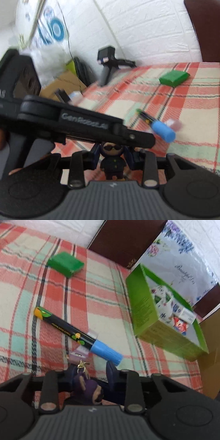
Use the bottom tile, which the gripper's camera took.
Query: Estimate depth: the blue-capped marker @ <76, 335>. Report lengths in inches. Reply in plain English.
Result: The distance from the camera to the blue-capped marker @ <76, 335> is 7.5 inches.
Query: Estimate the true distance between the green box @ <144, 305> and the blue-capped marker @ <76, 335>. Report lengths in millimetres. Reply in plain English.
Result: The direct distance between the green box @ <144, 305> and the blue-capped marker @ <76, 335> works out to 171 millimetres.
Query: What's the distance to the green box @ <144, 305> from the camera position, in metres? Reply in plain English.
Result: Looking through the camera, the green box @ <144, 305> is about 0.299 metres away.
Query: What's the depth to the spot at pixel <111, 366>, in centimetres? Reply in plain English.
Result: The spot at pixel <111, 366> appears at a camera distance of 12.1 centimetres.
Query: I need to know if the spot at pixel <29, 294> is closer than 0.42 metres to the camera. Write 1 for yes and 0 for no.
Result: 1
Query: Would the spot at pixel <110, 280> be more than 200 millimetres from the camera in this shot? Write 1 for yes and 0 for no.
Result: 1
